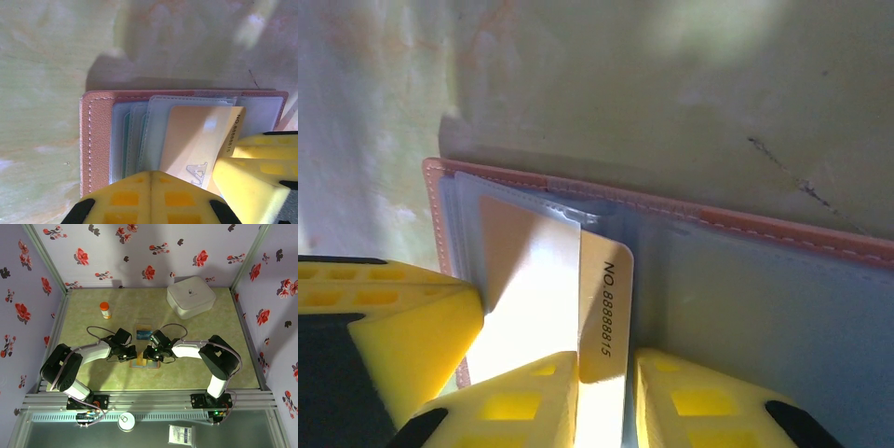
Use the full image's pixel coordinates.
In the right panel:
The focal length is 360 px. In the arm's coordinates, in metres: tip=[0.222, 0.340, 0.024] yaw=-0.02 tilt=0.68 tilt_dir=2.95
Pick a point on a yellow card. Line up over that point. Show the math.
Yellow card: at (602, 312)
Spot straight below the gripper: (604, 366)
Offset right in the image ≈ 0.001 m
Offset up in the image ≈ 0.017 m
Image right, in the arm's axes = (cos(yaw), sin(yaw)) = (cos(-0.02), sin(-0.02)) = (1.000, -0.020)
Image up, in the arm's axes = (-sin(yaw), cos(yaw)) = (0.020, 1.000)
Move = offset right · image right + offset up · image up = 0.001 · (1.000, -0.020) + 0.017 · (0.020, 1.000) = (0.001, 0.017) m
New position = tip + move = (0.222, 0.340) + (0.001, 0.017) = (0.223, 0.357) m
Length of the move = √(0.001² + 0.017²) = 0.017 m
Lined up already (within 0.02 m)? 0.017 < 0.02, so yes
